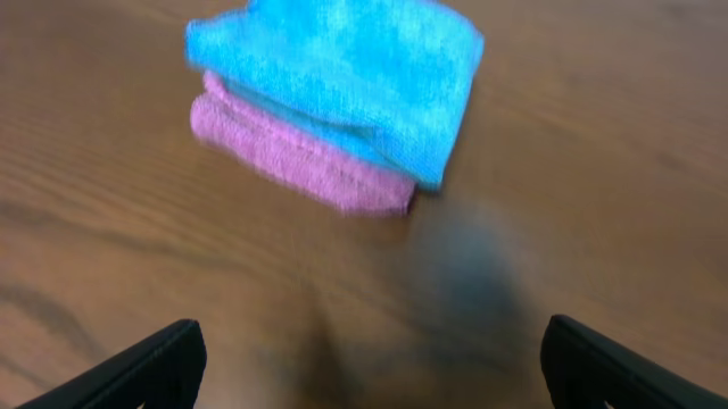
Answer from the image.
| greater camera distance (point (440, 227), point (80, 74)) | point (80, 74) |
| distance from camera to point (319, 34) | 0.23 m |
| point (702, 18) depth (from camera) | 0.39 m |
| depth of point (8, 269) | 0.19 m |
| deeper of point (535, 110) and point (336, 72) | point (535, 110) |
